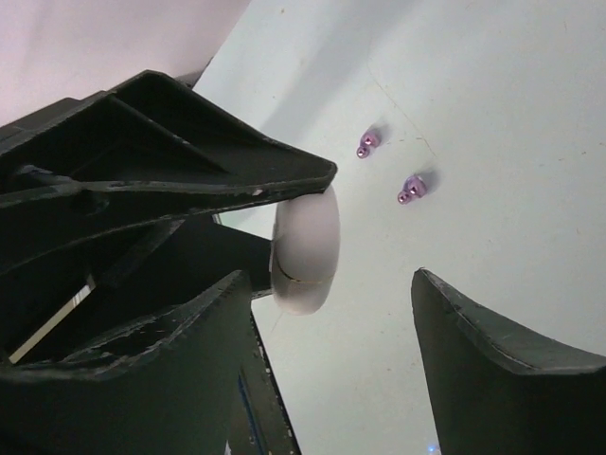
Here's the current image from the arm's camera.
* **closer: the spot at (167, 229) or the spot at (578, 154):** The spot at (167, 229)
* **the spot at (440, 342) or the spot at (360, 53) nearer camera:** The spot at (440, 342)
* **the spot at (151, 218) camera distance:** 5 in
